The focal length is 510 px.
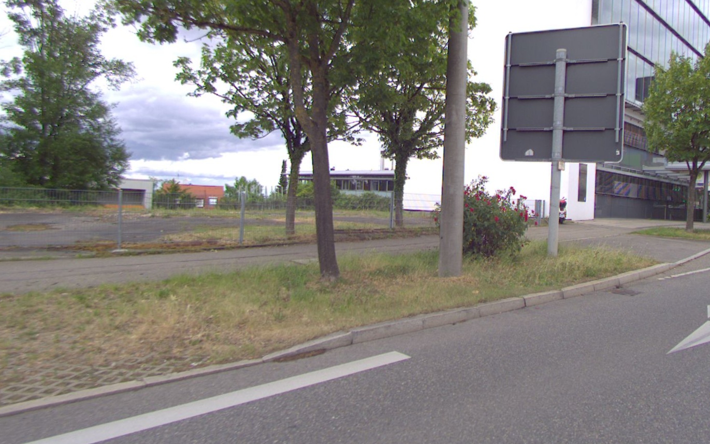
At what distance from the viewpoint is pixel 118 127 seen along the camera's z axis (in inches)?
1355

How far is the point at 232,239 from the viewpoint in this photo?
1421cm

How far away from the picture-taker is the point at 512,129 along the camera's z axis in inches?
471

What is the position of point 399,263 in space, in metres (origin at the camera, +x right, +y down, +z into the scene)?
(0.80, 0.70, 9.04)

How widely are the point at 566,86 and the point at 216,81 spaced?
9.09 metres

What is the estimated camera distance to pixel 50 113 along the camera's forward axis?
30314 mm

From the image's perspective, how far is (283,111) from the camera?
12575 millimetres

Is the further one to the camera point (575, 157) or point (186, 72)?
point (186, 72)

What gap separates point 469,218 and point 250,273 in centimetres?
418

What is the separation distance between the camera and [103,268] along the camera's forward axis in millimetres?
8853

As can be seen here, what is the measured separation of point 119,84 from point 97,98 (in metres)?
1.79

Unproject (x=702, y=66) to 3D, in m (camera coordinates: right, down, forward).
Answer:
(13.72, -5.90, 18.83)

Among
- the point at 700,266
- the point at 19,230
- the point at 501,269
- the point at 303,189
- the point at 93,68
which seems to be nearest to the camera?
the point at 501,269

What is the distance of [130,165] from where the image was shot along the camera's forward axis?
33896 millimetres

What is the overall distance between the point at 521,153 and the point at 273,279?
704 centimetres

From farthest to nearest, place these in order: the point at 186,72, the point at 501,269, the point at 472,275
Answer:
the point at 186,72 > the point at 501,269 > the point at 472,275

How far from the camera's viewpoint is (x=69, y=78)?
101ft

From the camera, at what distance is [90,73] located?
3173 centimetres

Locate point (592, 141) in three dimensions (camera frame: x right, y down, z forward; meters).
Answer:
(5.42, -1.76, 11.18)

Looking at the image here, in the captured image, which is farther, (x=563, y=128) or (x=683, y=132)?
(x=683, y=132)

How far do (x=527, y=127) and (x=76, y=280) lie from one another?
31.2 ft

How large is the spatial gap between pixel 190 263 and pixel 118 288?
2.03 meters

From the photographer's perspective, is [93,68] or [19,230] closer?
[19,230]
